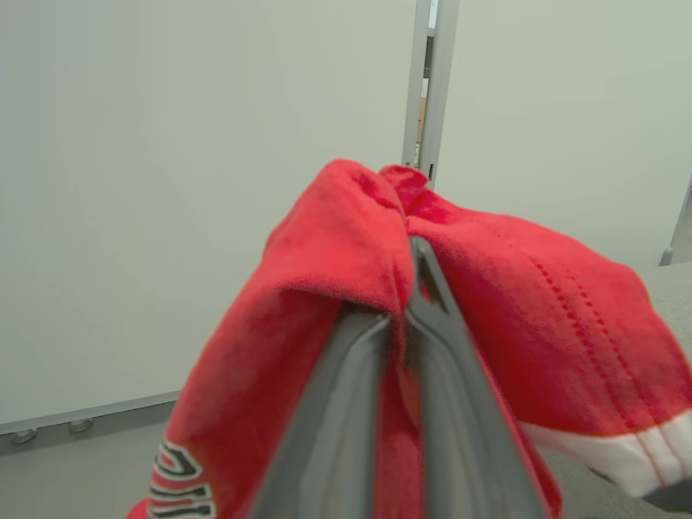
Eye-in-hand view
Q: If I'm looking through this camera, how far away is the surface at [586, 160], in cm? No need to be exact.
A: 102 cm
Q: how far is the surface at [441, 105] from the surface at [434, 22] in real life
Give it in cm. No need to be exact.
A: 15 cm
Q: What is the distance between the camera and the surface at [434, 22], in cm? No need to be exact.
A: 77 cm
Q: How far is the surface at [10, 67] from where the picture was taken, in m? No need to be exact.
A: 0.59 m
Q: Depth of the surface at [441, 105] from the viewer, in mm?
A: 828 mm
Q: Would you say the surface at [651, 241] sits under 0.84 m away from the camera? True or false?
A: False
